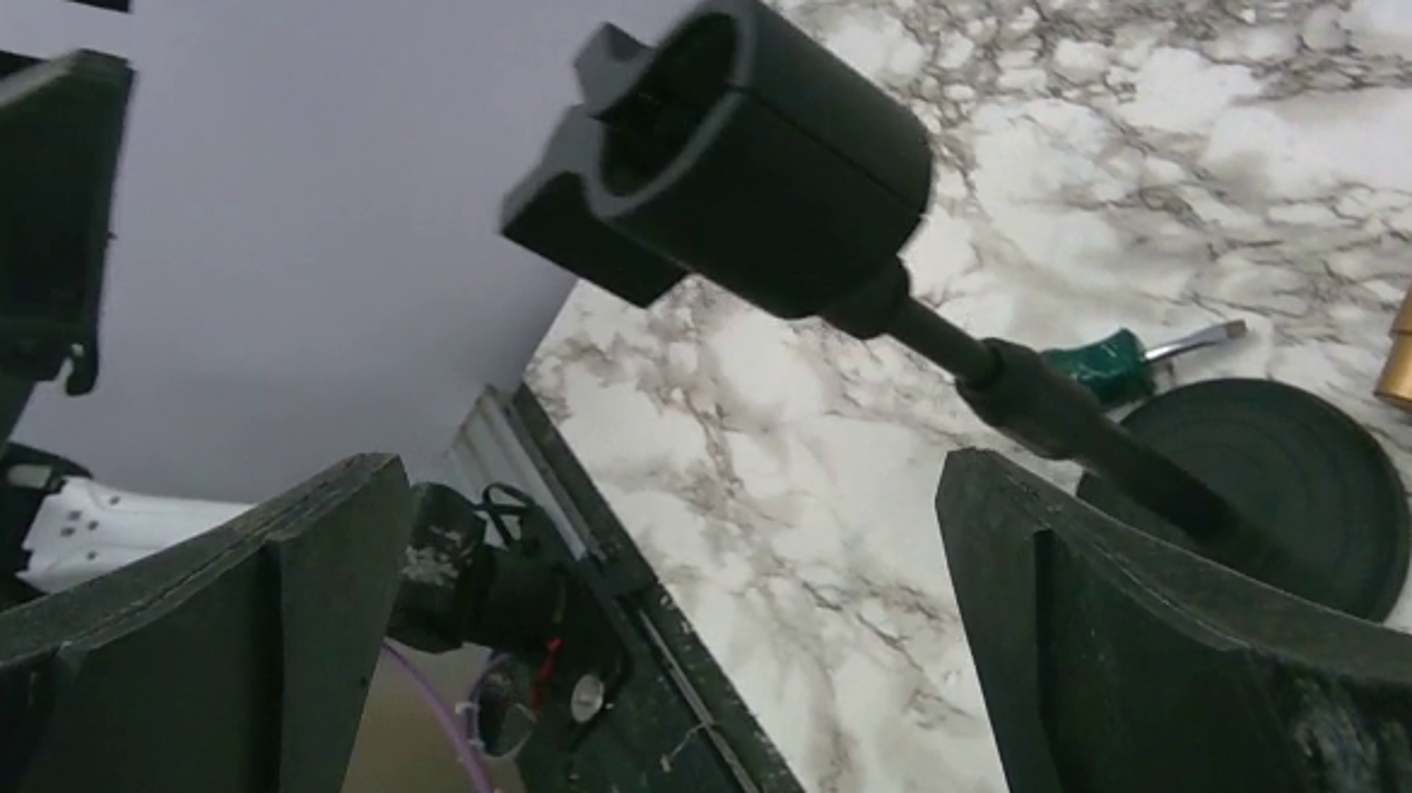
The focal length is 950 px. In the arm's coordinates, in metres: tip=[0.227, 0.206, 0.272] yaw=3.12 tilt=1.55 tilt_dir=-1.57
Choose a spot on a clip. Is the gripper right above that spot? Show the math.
Clip: pixel (740, 179)
Going straight down, the gripper lands at: (1313, 759)
Offset right in the picture ≈ 0.032 m (measured in the arm's xy plane; from this camera angle, the point appears left of the landing spot)
Offset up in the picture ≈ 0.027 m
Picture right, in the arm's axes = (cos(yaw), sin(yaw)) = (cos(3.12), sin(3.12)) = (-1.000, 0.022)
Picture up, in the arm's axes = (-sin(yaw), cos(yaw)) = (-0.022, -1.000)
Move = offset right × picture right + offset up × picture up = 0.032 × (-1.000, 0.022) + 0.027 × (-0.022, -1.000) = (-0.033, -0.026) m
Goal = tip + move = (0.227, 0.206) + (-0.033, -0.026) = (0.194, 0.180) m
Distance to move = √((-0.033)² + (-0.026)²) = 0.042 m
Lined up (within 0.02 m)? 0.042 ≥ 0.02, so no
